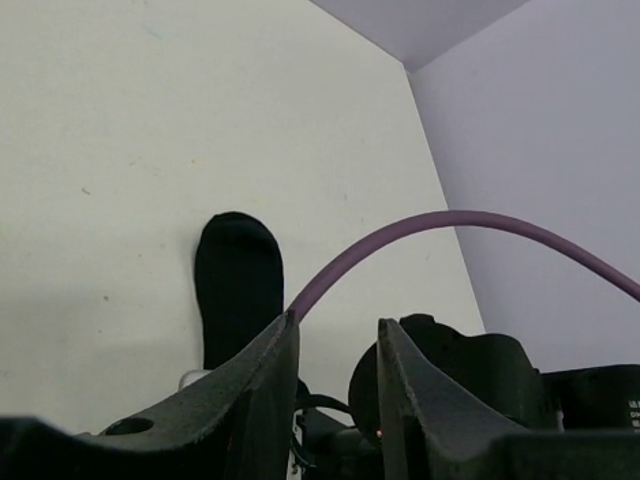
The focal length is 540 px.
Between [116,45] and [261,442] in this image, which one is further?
[116,45]

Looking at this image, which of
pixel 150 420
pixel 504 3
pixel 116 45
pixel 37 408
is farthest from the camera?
pixel 504 3

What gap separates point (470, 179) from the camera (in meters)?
0.871

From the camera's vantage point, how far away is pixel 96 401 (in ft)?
1.072

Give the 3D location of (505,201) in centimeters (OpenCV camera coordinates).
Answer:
(29.4, -6.2, 82.9)

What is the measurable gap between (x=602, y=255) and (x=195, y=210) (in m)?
0.581

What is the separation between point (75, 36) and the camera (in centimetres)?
41.2

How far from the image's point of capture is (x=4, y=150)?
1.118 ft

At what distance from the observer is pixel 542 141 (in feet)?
2.620

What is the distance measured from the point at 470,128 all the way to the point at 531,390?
73.5cm

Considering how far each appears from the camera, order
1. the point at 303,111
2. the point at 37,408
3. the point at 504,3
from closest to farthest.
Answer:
the point at 37,408 → the point at 303,111 → the point at 504,3

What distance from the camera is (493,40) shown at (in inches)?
33.92

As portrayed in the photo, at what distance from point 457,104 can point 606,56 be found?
23.5 centimetres

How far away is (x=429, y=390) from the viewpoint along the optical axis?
0.291 feet

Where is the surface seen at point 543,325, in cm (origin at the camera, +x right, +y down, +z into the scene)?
(33.7, 12.8, 77.5)

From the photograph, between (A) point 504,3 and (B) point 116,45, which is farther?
(A) point 504,3

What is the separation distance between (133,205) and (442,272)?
0.482 metres

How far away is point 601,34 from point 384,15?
31.6cm

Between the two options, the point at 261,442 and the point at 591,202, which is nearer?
the point at 261,442

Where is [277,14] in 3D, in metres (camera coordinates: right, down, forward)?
(-0.049, -0.267, 0.648)

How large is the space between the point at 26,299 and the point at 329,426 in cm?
19.0

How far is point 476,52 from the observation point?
0.878 metres

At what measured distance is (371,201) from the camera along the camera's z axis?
2.193ft
